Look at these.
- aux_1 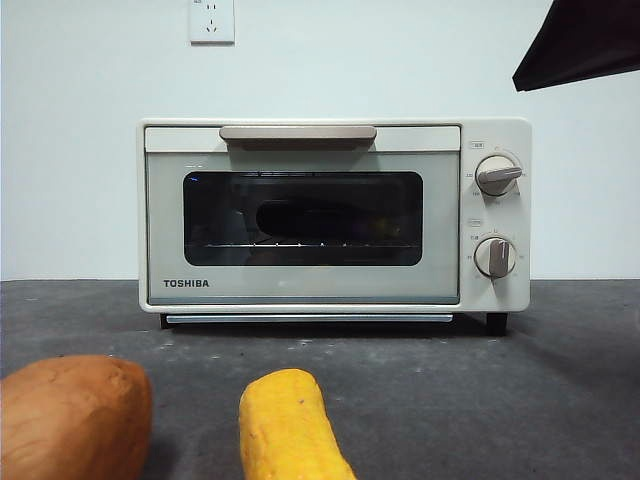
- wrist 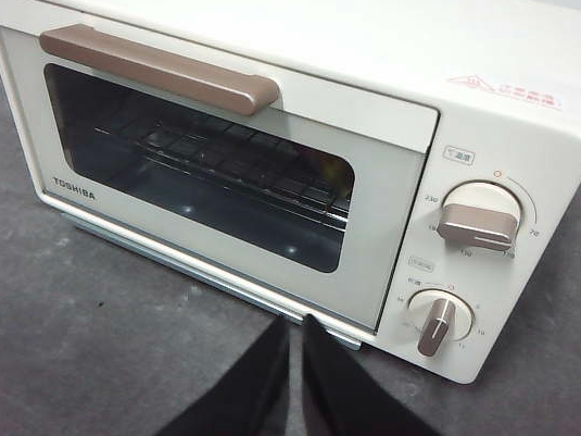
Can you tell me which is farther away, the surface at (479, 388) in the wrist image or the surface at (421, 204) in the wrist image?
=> surface at (479, 388) in the wrist image
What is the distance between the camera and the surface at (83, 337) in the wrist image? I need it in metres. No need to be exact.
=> 0.35
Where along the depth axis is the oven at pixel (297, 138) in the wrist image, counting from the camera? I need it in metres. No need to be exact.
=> 0.26
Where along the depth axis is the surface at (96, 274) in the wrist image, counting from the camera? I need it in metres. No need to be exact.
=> 0.39
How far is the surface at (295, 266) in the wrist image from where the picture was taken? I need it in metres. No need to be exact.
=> 0.32
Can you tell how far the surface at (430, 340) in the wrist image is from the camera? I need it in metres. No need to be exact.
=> 0.27
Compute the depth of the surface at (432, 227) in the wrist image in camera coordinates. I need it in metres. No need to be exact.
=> 0.25
